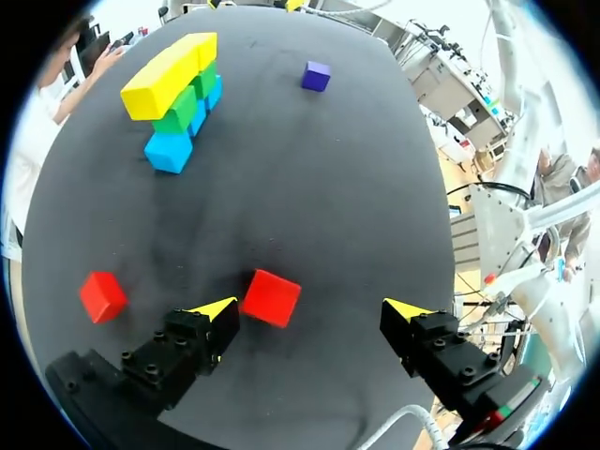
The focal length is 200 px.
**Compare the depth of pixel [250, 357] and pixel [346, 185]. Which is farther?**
pixel [346, 185]

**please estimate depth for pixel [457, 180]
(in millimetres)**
1580mm

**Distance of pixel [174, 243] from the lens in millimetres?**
129mm

